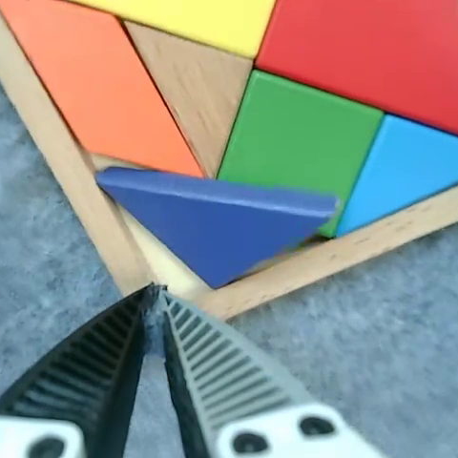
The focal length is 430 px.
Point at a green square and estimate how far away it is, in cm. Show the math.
Position in the image: (303, 137)
Edges: (233, 130), (357, 174)
Apparent size = sqrt((357 - 233)^2 + (174 - 130)^2) = 132 px
Real size: about 3.4 cm
Distance = focal length * real size / apparent size = 430 * 3.4 / 132 = 11.1 cm
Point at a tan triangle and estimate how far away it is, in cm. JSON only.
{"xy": [199, 78], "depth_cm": 11.1}
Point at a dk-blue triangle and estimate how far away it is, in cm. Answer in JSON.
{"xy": [223, 226], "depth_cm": 11.5}
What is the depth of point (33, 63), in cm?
11.5
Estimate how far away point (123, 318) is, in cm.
11.1
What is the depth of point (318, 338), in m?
0.135
